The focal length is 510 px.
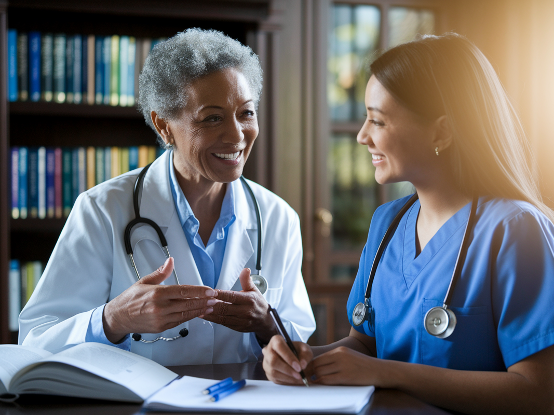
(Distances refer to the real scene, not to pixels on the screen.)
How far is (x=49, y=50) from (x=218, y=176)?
1.30 metres

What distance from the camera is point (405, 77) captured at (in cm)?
110

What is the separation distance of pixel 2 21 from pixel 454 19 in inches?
88.3

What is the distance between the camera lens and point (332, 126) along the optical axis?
273cm

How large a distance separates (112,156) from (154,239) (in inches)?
42.7

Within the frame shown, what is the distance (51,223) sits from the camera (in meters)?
2.24

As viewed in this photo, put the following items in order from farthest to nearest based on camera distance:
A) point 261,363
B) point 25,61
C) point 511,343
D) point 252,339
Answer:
point 25,61, point 252,339, point 261,363, point 511,343

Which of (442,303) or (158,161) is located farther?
(158,161)

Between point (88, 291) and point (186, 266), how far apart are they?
0.26 m

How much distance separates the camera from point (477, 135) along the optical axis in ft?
3.52

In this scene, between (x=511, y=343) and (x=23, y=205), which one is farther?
(x=23, y=205)

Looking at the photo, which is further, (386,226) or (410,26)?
(410,26)

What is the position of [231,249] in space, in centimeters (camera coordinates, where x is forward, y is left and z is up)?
(144, 13, -12)

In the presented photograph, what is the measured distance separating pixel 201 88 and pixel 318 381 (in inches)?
33.9

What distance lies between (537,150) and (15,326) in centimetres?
262

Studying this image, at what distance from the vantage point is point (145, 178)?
1.49 metres

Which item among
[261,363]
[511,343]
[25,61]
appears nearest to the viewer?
[511,343]

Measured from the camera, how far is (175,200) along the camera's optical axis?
1477 mm

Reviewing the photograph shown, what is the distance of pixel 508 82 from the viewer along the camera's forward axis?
2705 mm

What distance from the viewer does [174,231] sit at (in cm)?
141

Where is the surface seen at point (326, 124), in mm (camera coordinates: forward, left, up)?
(2717, -266, 445)

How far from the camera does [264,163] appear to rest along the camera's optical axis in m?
2.41

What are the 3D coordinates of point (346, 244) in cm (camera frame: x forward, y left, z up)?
(280, -38, -20)
